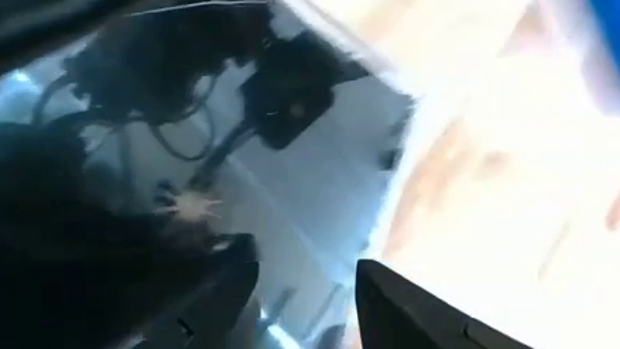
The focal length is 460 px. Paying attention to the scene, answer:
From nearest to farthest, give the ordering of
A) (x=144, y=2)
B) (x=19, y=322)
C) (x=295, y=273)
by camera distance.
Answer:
(x=19, y=322) → (x=144, y=2) → (x=295, y=273)

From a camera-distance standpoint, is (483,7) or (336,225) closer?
(336,225)

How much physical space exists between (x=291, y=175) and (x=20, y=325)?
8.4cm

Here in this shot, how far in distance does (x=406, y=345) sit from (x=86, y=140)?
0.086m

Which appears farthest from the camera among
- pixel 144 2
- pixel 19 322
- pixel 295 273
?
pixel 295 273

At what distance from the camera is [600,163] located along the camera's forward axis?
0.263 m

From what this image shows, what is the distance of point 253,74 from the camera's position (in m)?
0.137

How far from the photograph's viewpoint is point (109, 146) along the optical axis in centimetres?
11.2

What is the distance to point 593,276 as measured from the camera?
260 millimetres

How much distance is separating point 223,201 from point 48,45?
5.9cm

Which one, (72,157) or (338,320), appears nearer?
(72,157)

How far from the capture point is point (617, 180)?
0.275 metres

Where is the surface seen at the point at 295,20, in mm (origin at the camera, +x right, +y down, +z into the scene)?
(-5, -48, 146)

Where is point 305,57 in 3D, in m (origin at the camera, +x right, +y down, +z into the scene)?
(-0.002, -0.037, 0.148)

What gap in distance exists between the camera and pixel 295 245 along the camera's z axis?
0.144 m

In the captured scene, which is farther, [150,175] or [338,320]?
[338,320]

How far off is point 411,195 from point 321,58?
0.062m

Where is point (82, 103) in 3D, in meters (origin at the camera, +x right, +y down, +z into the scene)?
(-0.056, -0.017, 0.109)

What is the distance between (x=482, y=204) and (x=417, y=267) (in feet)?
0.152

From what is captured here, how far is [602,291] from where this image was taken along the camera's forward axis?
0.266 meters

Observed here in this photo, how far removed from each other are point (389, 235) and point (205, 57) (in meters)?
0.090

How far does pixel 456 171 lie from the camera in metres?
0.192

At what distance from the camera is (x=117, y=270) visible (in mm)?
111
